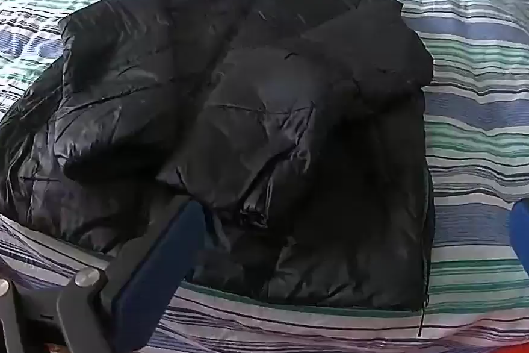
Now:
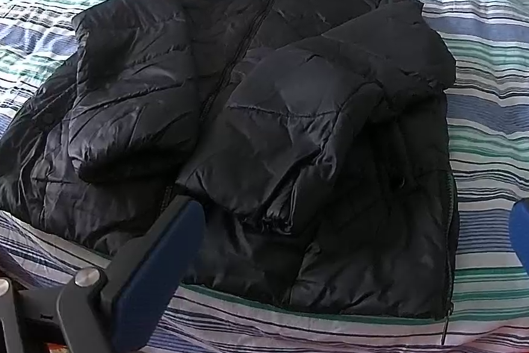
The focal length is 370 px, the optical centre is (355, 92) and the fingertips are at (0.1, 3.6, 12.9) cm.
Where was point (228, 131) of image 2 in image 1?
[207, 129]
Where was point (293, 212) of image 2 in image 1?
[269, 205]
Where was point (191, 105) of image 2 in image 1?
[172, 104]
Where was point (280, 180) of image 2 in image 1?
[256, 175]
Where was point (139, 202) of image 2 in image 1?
[122, 199]
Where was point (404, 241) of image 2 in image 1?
[379, 234]
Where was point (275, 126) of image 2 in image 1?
[252, 123]
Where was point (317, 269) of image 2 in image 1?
[293, 262]
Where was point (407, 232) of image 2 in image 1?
[382, 225]
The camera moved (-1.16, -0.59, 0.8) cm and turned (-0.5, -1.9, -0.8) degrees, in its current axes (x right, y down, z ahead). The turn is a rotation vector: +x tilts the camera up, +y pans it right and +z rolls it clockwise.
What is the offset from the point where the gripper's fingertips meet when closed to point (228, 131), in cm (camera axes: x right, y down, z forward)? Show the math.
In image 1: (207, 129)
Lens distortion: small
Corrected for the turn = (207, 129) rotated by (0.5, 1.9, 0.8) degrees = (221, 123)
Disparity in y = 123 - 131 = -8 px, too small to triangulate
Depth: about 30.1 cm
Right of the camera: about -10.8 cm
Down from the camera: about 3.3 cm
From the fingertips = (right, down, depth) - fingertips = (-10.8, 3.3, 30.1) - (0.1, 3.6, 12.9) = (-10.9, -0.3, 17.2) cm
Between the fingers? no
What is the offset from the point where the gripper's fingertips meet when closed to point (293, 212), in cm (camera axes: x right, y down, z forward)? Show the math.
In image 1: (269, 205)
Lens distortion: too large to triangulate
Depth: about 25.6 cm
Right of the camera: about -4.5 cm
Down from the camera: about 8.7 cm
From the fingertips = (right, down, depth) - fingertips = (-4.5, 8.7, 25.6) - (0.1, 3.6, 12.9) = (-4.6, 5.1, 12.7) cm
Between the fingers? no
